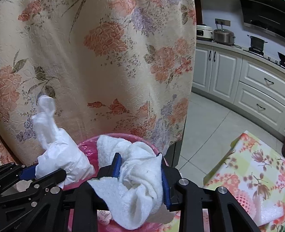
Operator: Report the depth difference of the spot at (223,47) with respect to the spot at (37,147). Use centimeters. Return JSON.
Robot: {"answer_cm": 94.4}
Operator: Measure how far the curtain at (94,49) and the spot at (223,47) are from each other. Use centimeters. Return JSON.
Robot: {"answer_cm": 153.7}
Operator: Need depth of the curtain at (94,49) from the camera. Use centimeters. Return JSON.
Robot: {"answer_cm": 21.9}
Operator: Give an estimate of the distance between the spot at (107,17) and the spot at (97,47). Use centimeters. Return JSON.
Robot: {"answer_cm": 6.3}
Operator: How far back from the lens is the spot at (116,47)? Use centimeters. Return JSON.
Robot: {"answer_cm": 22.0}
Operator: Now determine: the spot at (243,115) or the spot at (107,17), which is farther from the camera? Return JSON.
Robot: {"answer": "spot at (243,115)"}
